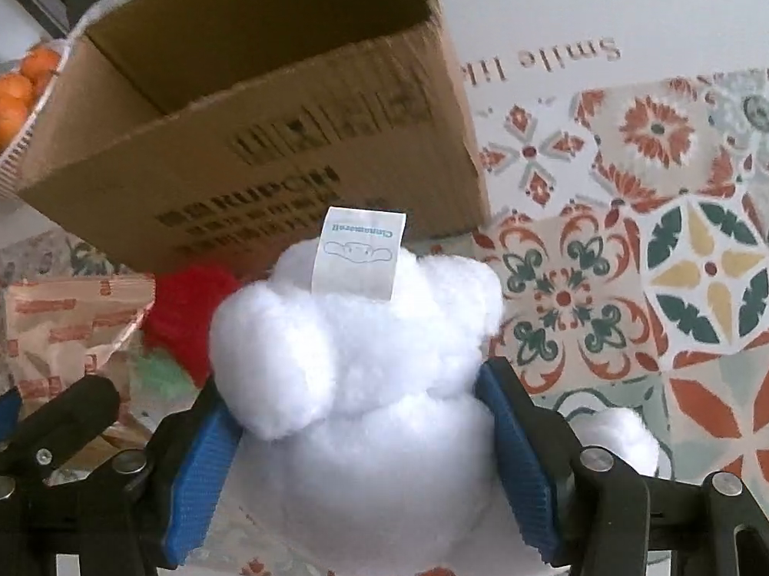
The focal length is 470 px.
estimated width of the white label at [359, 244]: 0.7 in
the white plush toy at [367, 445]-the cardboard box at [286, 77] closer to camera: The white plush toy
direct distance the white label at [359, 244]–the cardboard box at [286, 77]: 3.3 in
